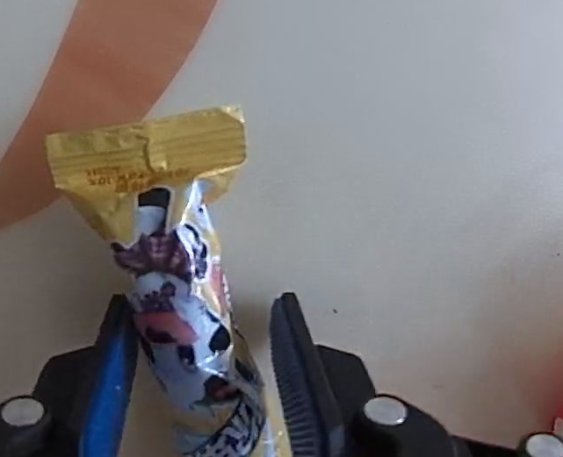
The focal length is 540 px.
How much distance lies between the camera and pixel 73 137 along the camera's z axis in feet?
0.331

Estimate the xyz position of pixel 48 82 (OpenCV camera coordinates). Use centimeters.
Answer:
(-5.7, -3.6, 12.2)

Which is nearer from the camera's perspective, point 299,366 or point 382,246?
point 299,366

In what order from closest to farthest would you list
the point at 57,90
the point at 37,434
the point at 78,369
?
the point at 37,434 → the point at 78,369 → the point at 57,90

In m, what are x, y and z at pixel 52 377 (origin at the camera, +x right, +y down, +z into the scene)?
(-0.040, 0.028, 0.088)

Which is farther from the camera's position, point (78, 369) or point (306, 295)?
point (306, 295)

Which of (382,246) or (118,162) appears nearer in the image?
(118,162)

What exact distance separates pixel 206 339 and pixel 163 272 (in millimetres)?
15

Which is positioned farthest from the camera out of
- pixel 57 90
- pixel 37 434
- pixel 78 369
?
pixel 57 90

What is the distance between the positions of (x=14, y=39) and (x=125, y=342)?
81mm

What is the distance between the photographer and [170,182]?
10.0 centimetres

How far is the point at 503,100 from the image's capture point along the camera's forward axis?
5.46 inches

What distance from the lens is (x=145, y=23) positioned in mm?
124

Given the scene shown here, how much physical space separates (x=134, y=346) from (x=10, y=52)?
0.080m

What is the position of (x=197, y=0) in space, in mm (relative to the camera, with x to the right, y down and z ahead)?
(-20, -57, 125)

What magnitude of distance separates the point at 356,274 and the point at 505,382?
60 millimetres

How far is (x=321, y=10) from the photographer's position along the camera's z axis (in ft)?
0.425

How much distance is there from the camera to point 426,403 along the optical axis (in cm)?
14.3

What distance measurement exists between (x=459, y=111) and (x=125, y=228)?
0.092 metres

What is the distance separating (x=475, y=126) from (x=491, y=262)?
37mm

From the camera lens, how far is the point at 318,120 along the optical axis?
13.2 cm

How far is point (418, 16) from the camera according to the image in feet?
0.437

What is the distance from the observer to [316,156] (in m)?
0.133
